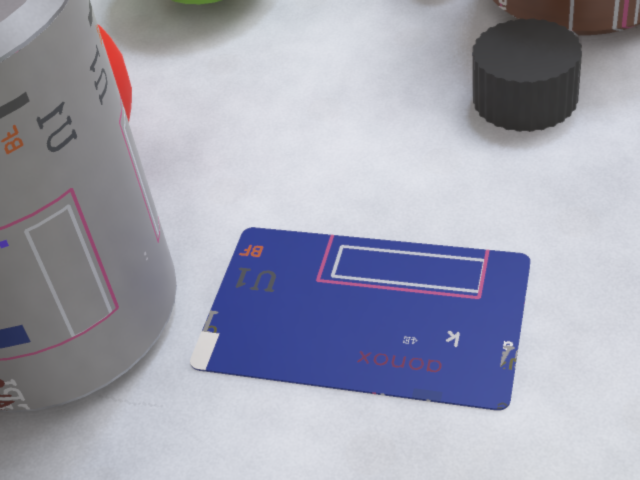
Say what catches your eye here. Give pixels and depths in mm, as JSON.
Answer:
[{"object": "cap", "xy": [526, 74], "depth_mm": 320}]

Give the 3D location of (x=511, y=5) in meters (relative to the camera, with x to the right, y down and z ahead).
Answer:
(0.067, -0.082, 0.364)

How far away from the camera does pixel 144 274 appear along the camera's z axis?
0.882 feet

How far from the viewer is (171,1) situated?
1.344ft

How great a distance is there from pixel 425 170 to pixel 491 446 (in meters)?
0.102

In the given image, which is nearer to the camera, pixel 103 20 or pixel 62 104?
pixel 62 104

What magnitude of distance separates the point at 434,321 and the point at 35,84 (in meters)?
0.124

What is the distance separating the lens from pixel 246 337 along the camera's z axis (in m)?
0.284

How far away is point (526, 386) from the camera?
0.863ft

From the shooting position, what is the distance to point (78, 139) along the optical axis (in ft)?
0.754

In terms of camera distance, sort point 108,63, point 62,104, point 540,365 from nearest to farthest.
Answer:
point 62,104 < point 108,63 < point 540,365

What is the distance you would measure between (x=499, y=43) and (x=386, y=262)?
87mm

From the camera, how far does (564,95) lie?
1.065ft

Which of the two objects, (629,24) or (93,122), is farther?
(629,24)

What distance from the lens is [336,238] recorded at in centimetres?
30.6

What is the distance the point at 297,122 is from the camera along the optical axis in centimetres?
34.8

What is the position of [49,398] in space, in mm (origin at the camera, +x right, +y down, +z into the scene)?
(-70, 41, 268)

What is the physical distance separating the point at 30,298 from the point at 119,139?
4.3 centimetres
